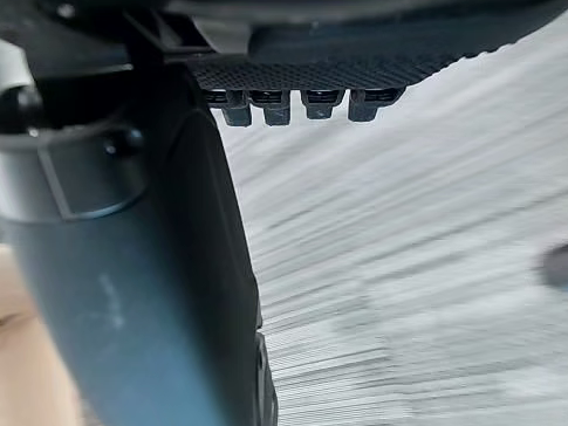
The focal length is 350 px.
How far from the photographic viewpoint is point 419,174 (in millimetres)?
604

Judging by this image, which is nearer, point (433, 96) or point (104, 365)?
point (104, 365)

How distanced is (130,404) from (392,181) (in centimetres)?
61.2

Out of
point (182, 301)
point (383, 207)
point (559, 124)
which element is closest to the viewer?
point (182, 301)

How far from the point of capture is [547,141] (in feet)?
1.622

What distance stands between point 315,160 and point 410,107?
216 mm

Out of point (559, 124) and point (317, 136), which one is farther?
point (317, 136)

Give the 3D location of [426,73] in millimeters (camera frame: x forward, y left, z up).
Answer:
(77, -32, 32)

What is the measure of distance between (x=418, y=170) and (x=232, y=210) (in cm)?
58.7

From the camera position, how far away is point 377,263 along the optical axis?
2.118ft

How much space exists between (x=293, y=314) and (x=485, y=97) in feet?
1.780

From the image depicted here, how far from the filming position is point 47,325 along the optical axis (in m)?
0.065

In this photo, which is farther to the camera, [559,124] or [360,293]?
[360,293]

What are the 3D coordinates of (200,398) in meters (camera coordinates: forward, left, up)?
(0.072, 0.016, -0.036)

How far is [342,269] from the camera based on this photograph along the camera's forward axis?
68.9 cm

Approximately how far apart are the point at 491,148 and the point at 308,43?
1.896 feet

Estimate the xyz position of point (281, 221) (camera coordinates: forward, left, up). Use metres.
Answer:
(0.783, 0.005, -0.018)

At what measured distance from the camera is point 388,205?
0.636 meters

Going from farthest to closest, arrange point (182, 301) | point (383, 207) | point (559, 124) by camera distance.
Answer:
point (383, 207)
point (559, 124)
point (182, 301)

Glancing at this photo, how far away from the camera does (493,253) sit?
533 mm

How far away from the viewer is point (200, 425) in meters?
0.076

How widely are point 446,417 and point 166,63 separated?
679 mm

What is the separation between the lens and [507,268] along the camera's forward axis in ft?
1.714
